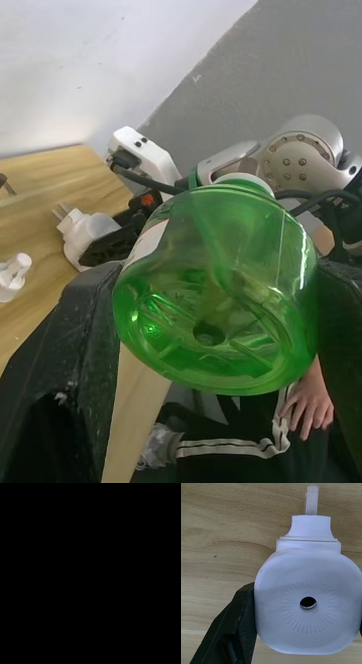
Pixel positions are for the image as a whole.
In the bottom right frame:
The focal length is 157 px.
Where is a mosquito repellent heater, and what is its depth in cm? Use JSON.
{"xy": [308, 601], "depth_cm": 8.3}
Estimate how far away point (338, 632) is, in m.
0.08
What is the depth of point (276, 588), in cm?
7.6
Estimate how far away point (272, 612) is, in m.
0.08
